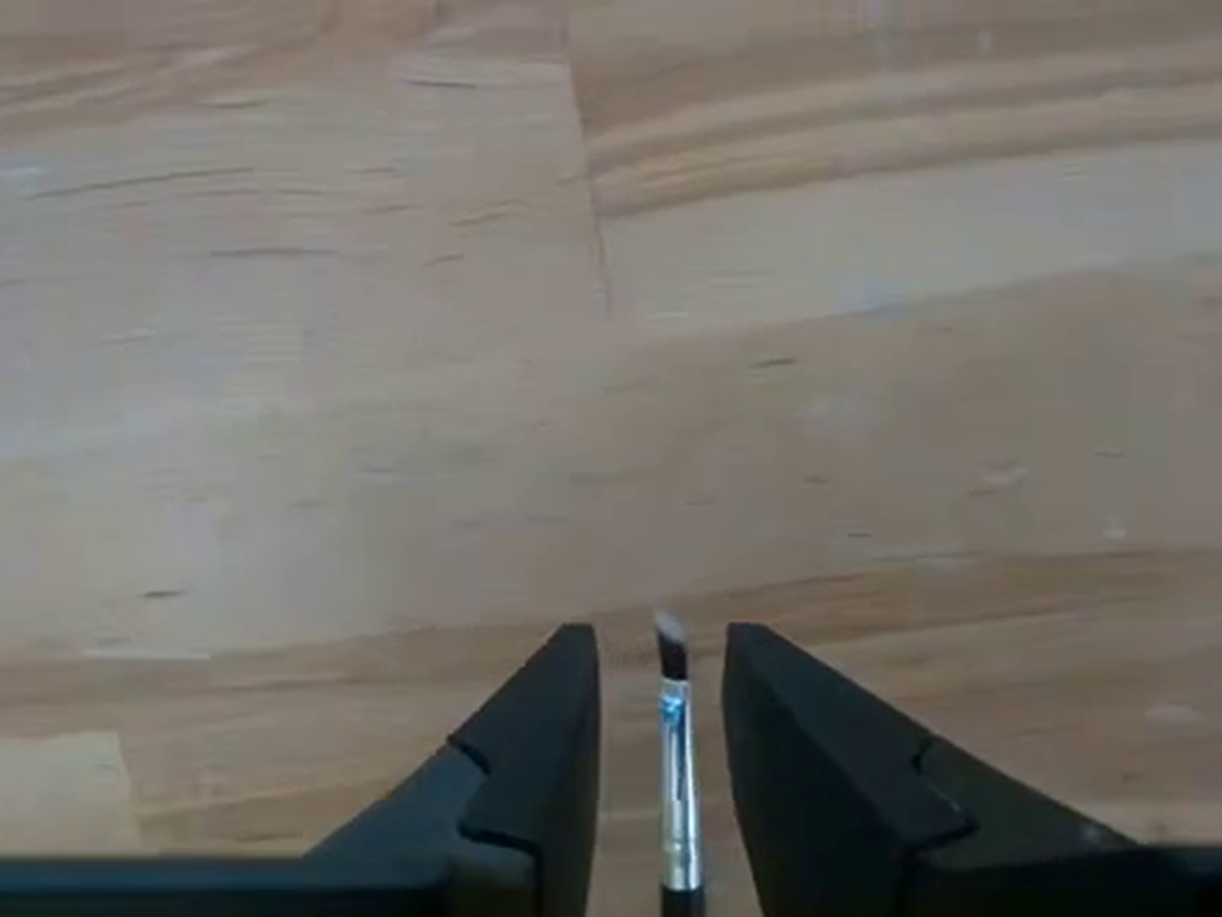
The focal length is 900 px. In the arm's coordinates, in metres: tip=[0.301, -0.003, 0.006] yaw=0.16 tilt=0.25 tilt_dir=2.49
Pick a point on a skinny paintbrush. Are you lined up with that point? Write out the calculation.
Skinny paintbrush: at (673, 807)
Going straight down, the gripper lands at: (684, 611)
Offset right in the image: about -0.001 m
Offset up in the image: about -0.029 m
Image right, in the arm's axes = (cos(yaw), sin(yaw)) = (cos(0.16), sin(0.16)) = (0.987, 0.159)
Image up, in the arm's axes = (-sin(yaw), cos(yaw)) = (-0.159, 0.987)
Move = offset right * image right + offset up * image up = -0.001 * (0.987, 0.159) + (-0.029) * (-0.159, 0.987) = (0.004, -0.029) m
Target = tip + move = (0.301, -0.003) + (0.004, -0.029) = (0.305, -0.032) m
Distance to move = sqrt(0.004^2 + (-0.029)^2) = 0.029 m
Lined up (within 0.02 m)? 0.029 >= 0.02, so no
